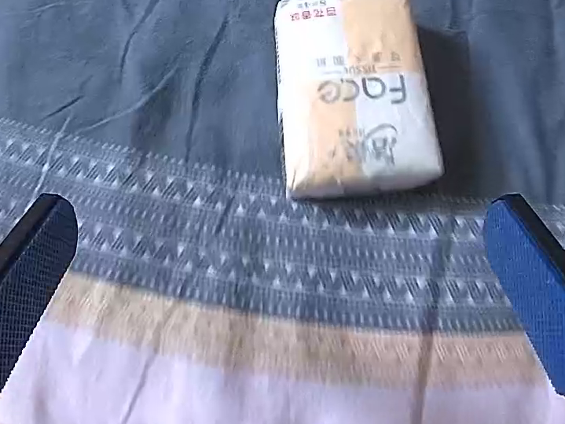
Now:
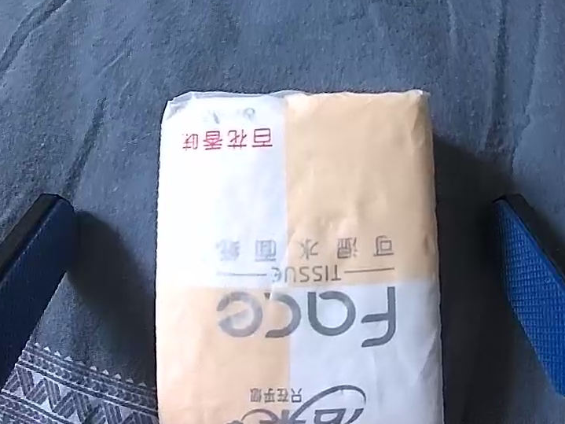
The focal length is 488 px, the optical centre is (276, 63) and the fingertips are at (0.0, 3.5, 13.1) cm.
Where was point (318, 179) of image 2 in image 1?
[360, 27]
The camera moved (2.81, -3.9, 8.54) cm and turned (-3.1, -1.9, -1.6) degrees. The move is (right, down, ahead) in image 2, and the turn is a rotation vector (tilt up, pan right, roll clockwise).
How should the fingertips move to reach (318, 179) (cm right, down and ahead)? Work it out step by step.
In image 1: (360, 27)
Lens distortion: small
Without the rotation = (360, 27) rotated by (3.1, 1.9, 1.6) degrees = (379, 3)
Parallax in y = 3 - 179 = -176 px
Pixels from centre = 3 - 63 = -60 px
Depth = (focal length × move down - pixels from centre × move ahead) / parallax = (488 × (-3.9) - (-60) × 8.54) / (-176) = (-1903.2 - (-512.4)) / (-176) = -1390.8 / (-176) = 7.9 cm
Right of the camera = (x - centre x) × depth / focal length = (318 - 276) × 7.9 / 488 = 0.7 cm
Down from the camera = (y - centre y) × depth / focal length = (179 - 63) × 7.9 / 488 = 1.9 cm
From the fingertips = (right, down, depth) - fingertips = (0.7, 1.9, 7.9) - (0.0, 3.5, 13.1) = (0.7, -1.6, -5.2) cm
Between the fingers? no
